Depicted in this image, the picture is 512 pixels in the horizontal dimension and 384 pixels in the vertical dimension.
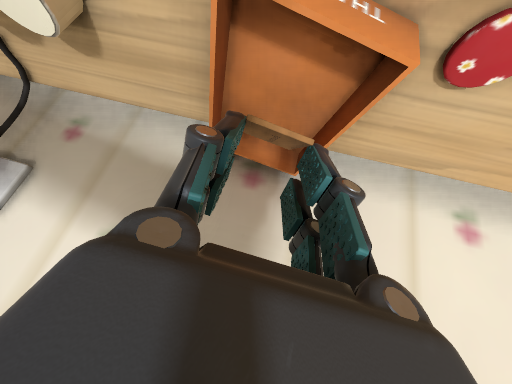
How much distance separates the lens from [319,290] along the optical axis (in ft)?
0.141

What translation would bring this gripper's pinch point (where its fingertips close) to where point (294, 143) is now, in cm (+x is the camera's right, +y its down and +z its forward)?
(2.2, -2.2, 1.0)

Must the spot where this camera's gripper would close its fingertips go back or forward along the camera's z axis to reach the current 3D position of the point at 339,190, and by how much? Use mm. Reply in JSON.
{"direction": "back", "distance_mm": 40}

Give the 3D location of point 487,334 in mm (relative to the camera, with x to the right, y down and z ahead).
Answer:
(216, 133, 183)

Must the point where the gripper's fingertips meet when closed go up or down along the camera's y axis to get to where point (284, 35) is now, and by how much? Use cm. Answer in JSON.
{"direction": "up", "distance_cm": 8.6}

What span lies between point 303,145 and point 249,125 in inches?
1.54

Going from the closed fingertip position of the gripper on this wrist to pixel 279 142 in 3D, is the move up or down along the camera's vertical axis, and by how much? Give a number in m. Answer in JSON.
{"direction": "up", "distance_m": 0.028}

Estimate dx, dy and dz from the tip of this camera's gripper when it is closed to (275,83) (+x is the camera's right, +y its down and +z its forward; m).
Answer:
(0.010, -0.074, 0.028)

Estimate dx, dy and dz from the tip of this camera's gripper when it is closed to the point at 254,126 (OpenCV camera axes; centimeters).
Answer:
(-0.7, -3.1, 0.1)

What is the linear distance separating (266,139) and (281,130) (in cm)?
4.8

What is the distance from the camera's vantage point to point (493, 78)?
0.112 meters

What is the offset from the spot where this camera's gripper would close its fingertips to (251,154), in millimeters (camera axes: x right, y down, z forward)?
(-11, -29, 89)

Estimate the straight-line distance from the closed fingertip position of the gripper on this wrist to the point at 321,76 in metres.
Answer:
0.083

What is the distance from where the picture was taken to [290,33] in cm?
12.2

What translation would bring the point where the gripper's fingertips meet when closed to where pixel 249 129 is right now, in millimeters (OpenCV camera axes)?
(-11, -35, 19)

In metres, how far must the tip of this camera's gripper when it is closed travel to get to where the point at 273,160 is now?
0.097

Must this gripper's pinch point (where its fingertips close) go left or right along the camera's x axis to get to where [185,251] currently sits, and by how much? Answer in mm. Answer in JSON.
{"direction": "left", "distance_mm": 19}

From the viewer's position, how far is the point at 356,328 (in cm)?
3.5

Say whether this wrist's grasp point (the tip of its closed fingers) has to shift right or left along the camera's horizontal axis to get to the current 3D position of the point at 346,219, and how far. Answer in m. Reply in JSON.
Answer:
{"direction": "right", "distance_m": 0.027}

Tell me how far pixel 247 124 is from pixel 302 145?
0.132ft
